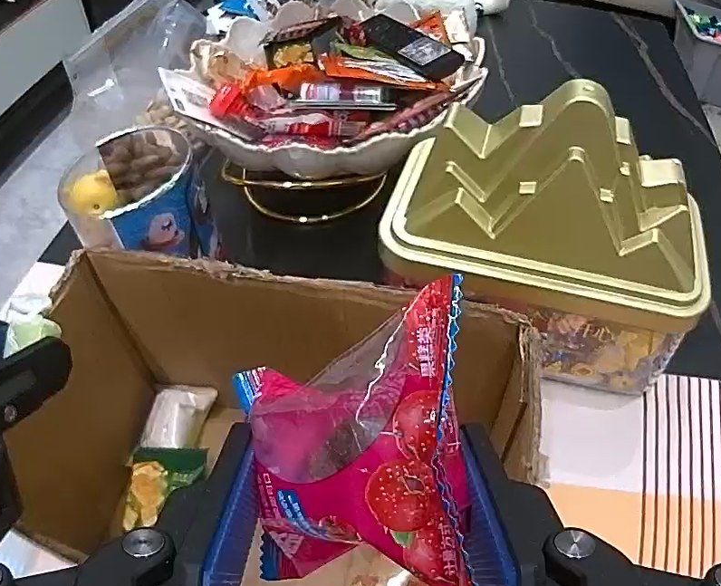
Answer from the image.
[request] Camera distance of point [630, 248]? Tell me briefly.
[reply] About 11.3 inches from the camera.
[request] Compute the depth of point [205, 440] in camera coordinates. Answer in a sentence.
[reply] That's 13.5 inches.
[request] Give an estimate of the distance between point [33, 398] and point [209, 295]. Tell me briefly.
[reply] About 5.2 inches, straight-line.
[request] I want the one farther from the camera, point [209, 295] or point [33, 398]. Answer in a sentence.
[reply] My answer is point [209, 295].
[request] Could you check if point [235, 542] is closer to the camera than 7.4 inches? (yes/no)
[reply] yes
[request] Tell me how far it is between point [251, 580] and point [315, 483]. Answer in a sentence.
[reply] My estimate is 9.3 inches.
